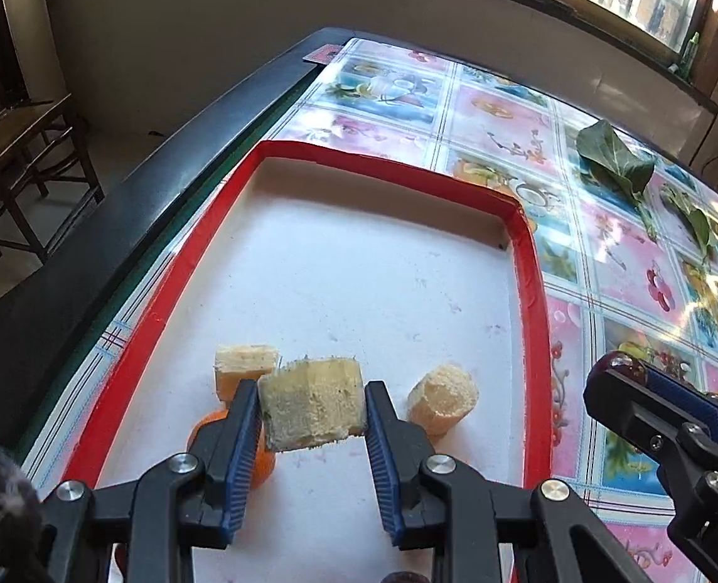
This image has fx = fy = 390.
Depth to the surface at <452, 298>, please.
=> 23.6 cm from the camera.
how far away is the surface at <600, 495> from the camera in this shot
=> It's about 17.3 cm away.
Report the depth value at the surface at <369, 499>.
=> Looks like 15.9 cm.
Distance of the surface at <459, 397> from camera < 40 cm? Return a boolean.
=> true
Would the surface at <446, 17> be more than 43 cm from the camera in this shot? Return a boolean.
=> true
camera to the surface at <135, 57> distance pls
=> Around 117.6 cm.
